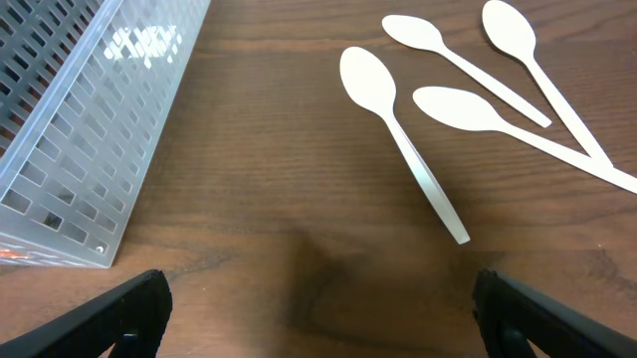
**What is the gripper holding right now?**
Nothing

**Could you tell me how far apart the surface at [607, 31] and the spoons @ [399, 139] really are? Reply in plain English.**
My estimate is 21.4 centimetres.

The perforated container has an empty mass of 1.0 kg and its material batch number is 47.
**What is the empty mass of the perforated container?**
The perforated container has an empty mass of 1.0 kg.

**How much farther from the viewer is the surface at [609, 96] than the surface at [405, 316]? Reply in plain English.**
Something like 6.4 centimetres.

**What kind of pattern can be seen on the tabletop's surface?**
Dark wood grain

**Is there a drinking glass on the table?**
No, there is no drinking glass on the table.

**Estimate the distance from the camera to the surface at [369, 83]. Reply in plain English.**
Looks like 25.9 centimetres.

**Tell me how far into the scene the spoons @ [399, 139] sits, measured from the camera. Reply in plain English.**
22.9 centimetres, roughly.

